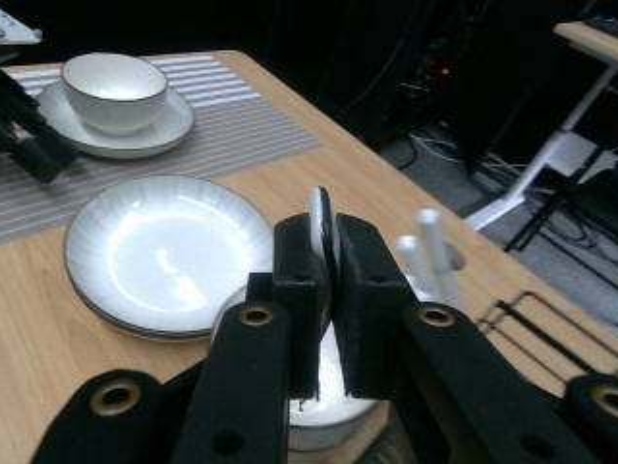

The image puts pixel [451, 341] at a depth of 7 cm.
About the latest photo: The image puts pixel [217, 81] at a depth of 68 cm.
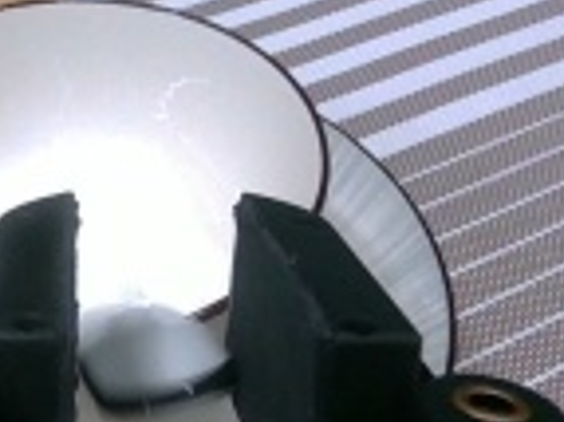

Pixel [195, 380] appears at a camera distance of 11 cm.
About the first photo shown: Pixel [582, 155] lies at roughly 164 cm from the camera.
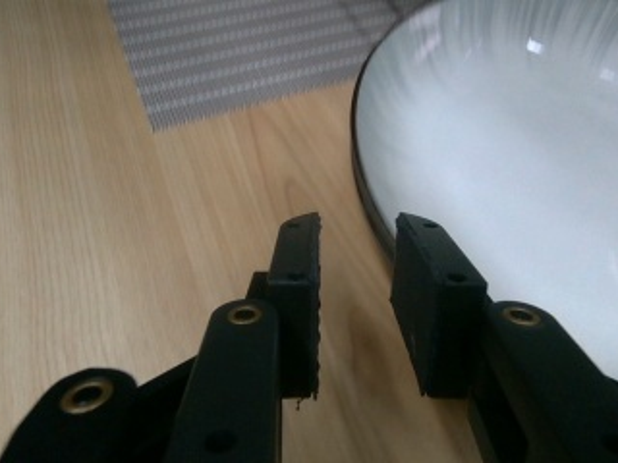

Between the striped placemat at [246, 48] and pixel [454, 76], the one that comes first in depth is pixel [454, 76].
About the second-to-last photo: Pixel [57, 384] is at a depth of 7 cm.
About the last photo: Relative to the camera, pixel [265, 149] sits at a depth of 18 cm.
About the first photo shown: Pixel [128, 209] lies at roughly 39 cm from the camera.
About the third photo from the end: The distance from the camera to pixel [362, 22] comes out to 144 cm.
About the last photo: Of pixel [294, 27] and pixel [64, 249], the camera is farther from pixel [294, 27].
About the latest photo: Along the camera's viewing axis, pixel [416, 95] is 17 cm out.
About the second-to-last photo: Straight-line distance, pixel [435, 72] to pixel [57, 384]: 29 cm.
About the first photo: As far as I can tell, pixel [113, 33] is 142 cm from the camera.
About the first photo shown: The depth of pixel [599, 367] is 45 cm.
